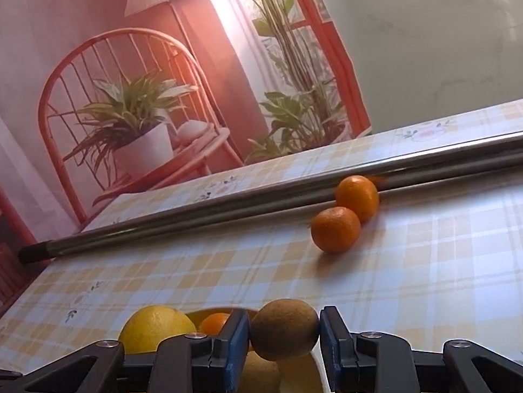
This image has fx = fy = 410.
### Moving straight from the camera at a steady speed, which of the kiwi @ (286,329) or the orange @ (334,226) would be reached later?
The orange

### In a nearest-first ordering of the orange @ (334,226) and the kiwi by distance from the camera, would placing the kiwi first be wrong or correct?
Correct

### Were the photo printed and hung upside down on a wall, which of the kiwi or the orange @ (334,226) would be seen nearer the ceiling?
The kiwi

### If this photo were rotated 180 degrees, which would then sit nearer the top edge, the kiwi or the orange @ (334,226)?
The kiwi

